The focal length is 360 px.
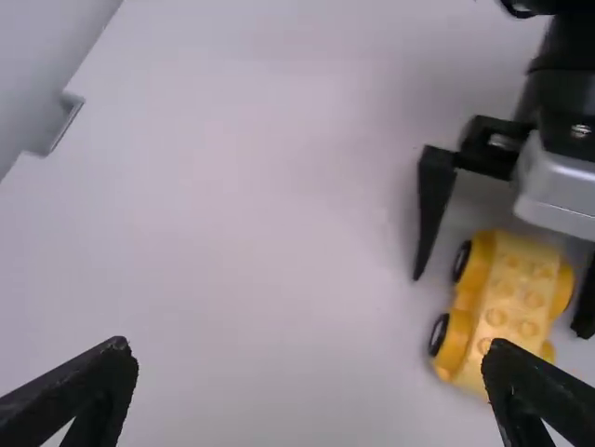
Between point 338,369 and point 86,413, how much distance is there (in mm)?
171

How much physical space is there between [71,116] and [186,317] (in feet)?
0.73

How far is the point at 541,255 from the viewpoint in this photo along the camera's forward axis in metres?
0.20

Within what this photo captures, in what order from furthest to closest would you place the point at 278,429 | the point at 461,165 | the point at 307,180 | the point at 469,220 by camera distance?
the point at 307,180 → the point at 469,220 → the point at 278,429 → the point at 461,165

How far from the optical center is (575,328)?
0.700 feet

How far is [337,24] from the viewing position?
31.9 cm

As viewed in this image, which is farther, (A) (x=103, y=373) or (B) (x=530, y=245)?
(B) (x=530, y=245)

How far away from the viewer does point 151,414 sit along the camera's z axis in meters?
0.23

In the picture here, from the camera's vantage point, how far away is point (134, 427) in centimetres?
23.4

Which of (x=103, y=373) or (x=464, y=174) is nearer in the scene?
(x=103, y=373)

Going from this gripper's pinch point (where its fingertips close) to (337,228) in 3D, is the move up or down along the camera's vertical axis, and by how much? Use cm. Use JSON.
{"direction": "up", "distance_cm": 3.3}

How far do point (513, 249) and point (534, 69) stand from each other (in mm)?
93

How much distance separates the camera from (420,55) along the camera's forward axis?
0.971ft

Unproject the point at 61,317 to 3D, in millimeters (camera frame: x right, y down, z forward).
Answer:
(-181, 67, 266)

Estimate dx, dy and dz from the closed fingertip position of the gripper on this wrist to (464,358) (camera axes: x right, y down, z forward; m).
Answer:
(0.083, 0.035, 0.096)

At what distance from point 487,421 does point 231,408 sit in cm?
15.4

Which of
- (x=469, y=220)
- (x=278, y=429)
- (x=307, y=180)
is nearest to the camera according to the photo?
(x=278, y=429)

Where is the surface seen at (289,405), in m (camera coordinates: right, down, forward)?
(-0.010, 0.111, 0.226)

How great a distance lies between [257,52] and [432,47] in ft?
0.49

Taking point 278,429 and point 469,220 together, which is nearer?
point 278,429

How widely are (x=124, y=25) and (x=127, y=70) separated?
5.9cm

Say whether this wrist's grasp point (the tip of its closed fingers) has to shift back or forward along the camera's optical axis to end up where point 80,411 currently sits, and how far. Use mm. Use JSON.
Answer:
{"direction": "back", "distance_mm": 21}

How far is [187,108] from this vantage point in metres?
0.31

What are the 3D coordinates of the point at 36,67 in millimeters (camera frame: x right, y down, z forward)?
(-254, -150, 339)

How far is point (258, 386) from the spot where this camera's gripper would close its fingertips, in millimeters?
156

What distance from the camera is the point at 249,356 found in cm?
23.9

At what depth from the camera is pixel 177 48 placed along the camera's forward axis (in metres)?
0.34
